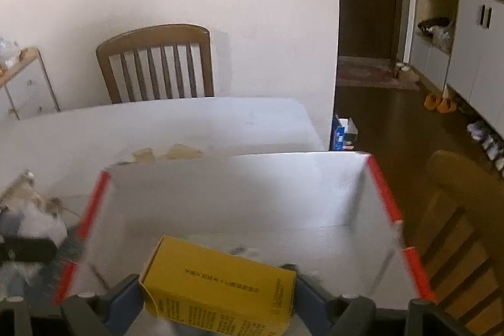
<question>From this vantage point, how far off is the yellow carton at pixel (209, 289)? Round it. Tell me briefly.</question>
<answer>The distance between the lens and the yellow carton at pixel (209, 289) is 13 centimetres.</answer>
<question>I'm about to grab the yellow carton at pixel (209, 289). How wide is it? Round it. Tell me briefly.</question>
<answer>Width-wise, the yellow carton at pixel (209, 289) comes in at 4 centimetres.</answer>
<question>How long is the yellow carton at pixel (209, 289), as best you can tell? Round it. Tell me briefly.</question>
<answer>A ruler laid along the yellow carton at pixel (209, 289) would read about 6 centimetres.</answer>
